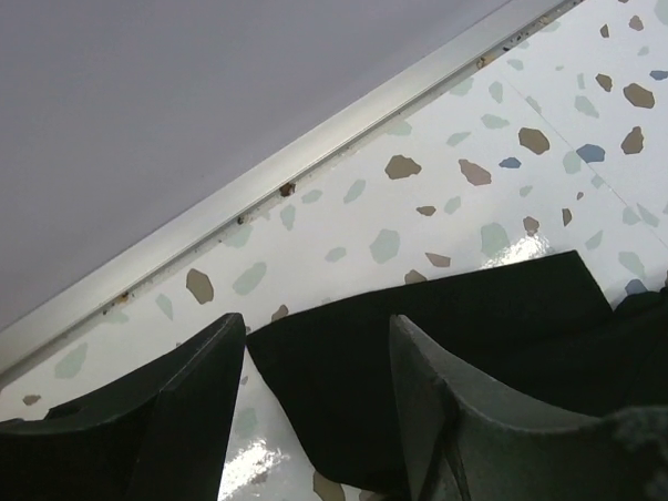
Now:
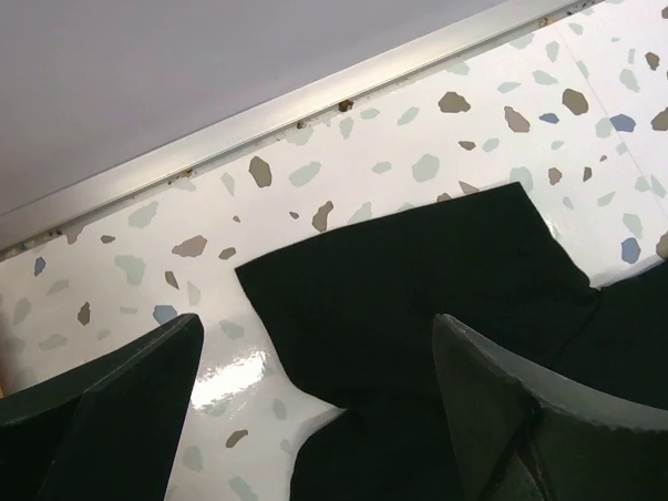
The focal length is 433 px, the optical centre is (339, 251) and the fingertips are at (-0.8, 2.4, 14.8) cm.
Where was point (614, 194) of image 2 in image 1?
[602, 233]
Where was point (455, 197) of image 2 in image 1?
[425, 273]
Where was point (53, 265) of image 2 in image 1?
out of view
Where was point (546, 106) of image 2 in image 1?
[504, 151]
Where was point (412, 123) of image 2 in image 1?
[361, 198]
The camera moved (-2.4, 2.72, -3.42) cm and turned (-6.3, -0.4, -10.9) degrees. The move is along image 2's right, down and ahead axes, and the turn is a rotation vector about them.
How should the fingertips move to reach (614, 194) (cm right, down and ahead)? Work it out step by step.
In image 1: (602, 233)
Lens distortion: small
Without the rotation = (602, 233) rotated by (6.3, 0.4, 10.9) degrees = (610, 236)
Disparity in y = 236 - 194 = 42 px
Pixels from centre = 236 - 251 = -15 px
Depth = (focal length * move down - pixels from centre * move ahead) / disparity = (433 * 2.72 - (-15) * (-3.42)) / 42 = (1177.76 - 51.3) / 42 = 1126.46 / 42 = 26.8 cm
Right of the camera ~ 17.2 cm
Down from the camera ~ -3.6 cm
From the fingertips = (right, down, depth) - fingertips = (17.2, -3.6, 26.8) - (-0.8, 2.4, 14.8) = (18.0, -6.0, 12.0) cm
Would closing now pinch that exact spot? no
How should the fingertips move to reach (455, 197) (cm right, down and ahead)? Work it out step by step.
In image 1: (425, 273)
Lens distortion: small
Without the rotation = (425, 273) rotated by (6.3, 0.4, 10.9) degrees = (427, 242)
Disparity in y = 242 - 197 = 45 px
Pixels from centre = 242 - 251 = -9 px
Depth = (focal length * move down - pixels from centre * move ahead) / disparity = (433 * 2.72 - (-9) * (-3.42)) / 45 = (1177.76 - 30.78) / 45 = 1146.98 / 45 = 25.5 cm
Right of the camera = (x - centre x) * depth / focal length = (455 - 339) * 25.5 / 433 = 6.8 cm
Down from the camera = (y - centre y) * depth / focal length = (197 - 251) * 25.5 / 433 = -3.2 cm
From the fingertips = (right, down, depth) - fingertips = (6.8, -3.2, 25.5) - (-0.8, 2.4, 14.8) = (7.6, -5.6, 10.7) cm
Would closing now pinch that exact spot? no
